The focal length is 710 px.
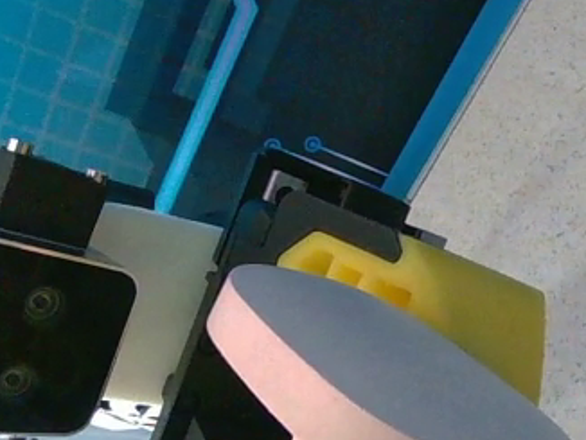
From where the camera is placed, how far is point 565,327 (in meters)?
0.472

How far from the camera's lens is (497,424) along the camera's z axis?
3.27 inches

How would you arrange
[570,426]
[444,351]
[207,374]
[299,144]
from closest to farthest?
1. [444,351]
2. [207,374]
3. [570,426]
4. [299,144]

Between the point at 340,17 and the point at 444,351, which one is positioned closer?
the point at 444,351

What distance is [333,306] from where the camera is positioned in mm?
102

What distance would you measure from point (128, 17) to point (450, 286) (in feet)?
1.988

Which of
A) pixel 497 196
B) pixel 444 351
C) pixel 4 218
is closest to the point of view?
pixel 444 351

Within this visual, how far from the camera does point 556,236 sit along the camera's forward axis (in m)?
0.510

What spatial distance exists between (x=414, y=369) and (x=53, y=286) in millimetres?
90

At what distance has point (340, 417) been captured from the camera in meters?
0.077

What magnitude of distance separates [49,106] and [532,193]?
449mm

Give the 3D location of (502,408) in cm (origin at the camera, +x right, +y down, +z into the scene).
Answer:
(2.7, 2.5, 8.8)

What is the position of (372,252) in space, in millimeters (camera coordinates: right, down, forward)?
(16, 6, 136)

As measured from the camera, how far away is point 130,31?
26.71 inches

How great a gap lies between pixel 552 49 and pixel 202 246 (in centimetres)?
48.6

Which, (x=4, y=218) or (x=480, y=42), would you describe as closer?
(x=4, y=218)

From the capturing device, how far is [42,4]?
0.654m

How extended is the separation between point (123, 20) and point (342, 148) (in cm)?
25.1

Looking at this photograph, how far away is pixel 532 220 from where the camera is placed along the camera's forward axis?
1.768 feet

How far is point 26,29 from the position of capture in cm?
66.1

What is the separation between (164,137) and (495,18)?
1.148 feet

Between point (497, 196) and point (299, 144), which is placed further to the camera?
point (299, 144)

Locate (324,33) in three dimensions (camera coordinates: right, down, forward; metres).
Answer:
(0.033, -0.182, 0.713)
